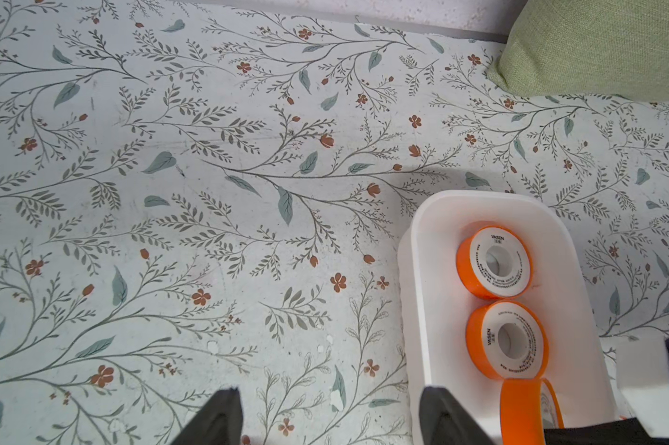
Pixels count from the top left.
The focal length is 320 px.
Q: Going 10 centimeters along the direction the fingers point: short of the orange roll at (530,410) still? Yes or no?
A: No
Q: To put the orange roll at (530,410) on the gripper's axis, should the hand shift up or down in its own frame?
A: Down
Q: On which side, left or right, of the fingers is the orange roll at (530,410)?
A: Right
